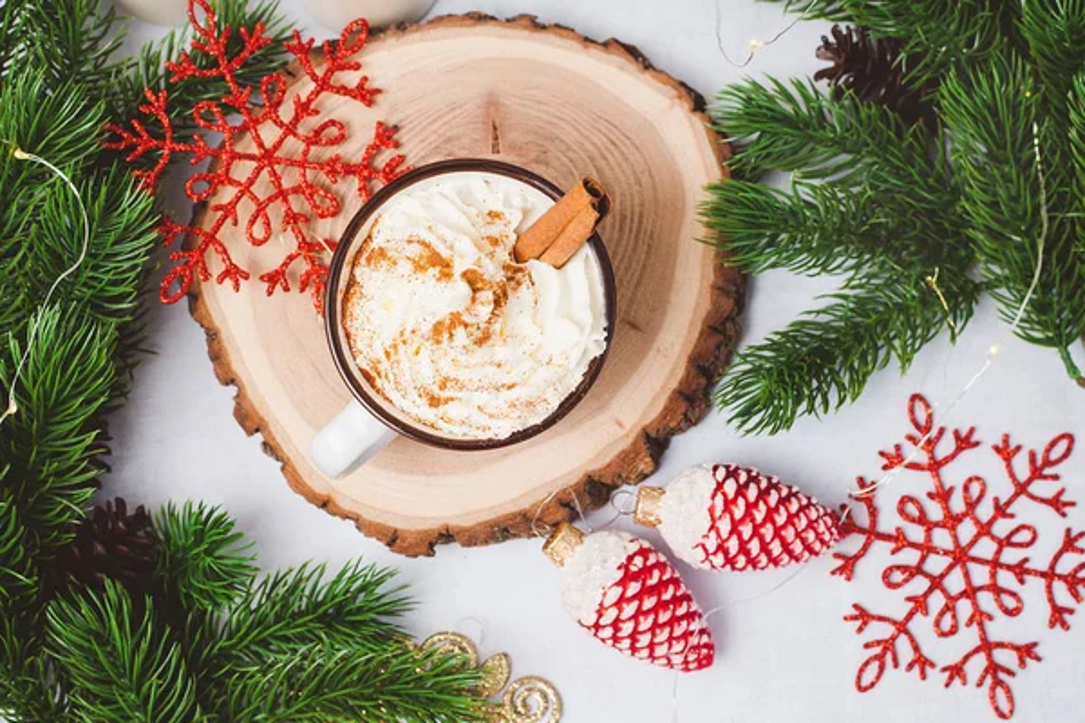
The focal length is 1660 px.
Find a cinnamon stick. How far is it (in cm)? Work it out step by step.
Location: (565, 225)
Endpoints: (521, 262), (604, 190)
Size in the image = sqrt((604 - 521)^2 + (262 - 190)^2) = 110 px
Real size ≈ 3.4 cm
Depth = focal length * real size / size in the image = 1660 * 3.4 / 110 = 51.3 cm
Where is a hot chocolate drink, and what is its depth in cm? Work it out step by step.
Location: (469, 309)
Endpoints: (393, 197), (545, 418)
Size in the image = sqrt((545 - 393)^2 + (418 - 197)^2) = 268 px
Real size ≈ 8.6 cm
Depth = focal length * real size / size in the image = 1660 * 8.6 / 268 = 53.3 cm
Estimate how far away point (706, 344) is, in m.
0.58
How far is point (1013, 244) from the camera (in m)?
0.54
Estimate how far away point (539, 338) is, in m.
0.53
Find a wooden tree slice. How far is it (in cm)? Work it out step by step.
Location: (646, 248)
Endpoints: (364, 530), (641, 58)
Size in the image = sqrt((641 - 364)^2 + (530 - 58)^2) = 547 px
Real size ≈ 19.2 cm
Depth = focal length * real size / size in the image = 1660 * 19.2 / 547 = 58.3 cm
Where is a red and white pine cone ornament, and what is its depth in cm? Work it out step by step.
Location: (736, 519)
Endpoints: (637, 505), (839, 534)
Size in the image = sqrt((839 - 637)^2 + (534 - 505)^2) = 204 px
Real size ≈ 7.1 cm
Depth = focal length * real size / size in the image = 1660 * 7.1 / 204 = 57.8 cm
